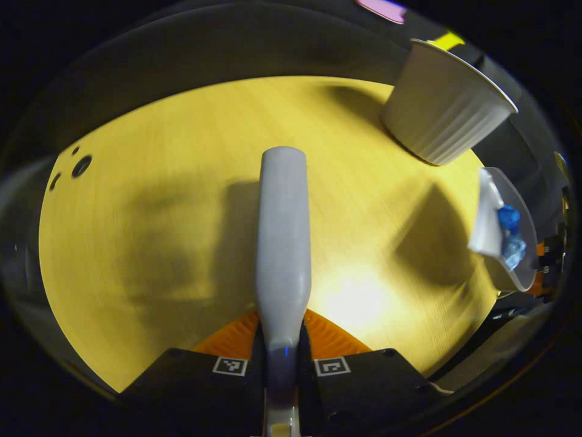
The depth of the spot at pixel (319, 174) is 19.2 cm.
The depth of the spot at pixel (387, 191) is 20.4 cm.
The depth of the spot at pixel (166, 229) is 13.9 cm.
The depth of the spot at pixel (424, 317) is 14.8 cm.
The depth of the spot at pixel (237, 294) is 13.2 cm.
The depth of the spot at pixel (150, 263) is 12.5 cm.
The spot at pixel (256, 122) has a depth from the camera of 20.6 cm.
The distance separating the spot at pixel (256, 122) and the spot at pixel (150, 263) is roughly 20.5 cm.
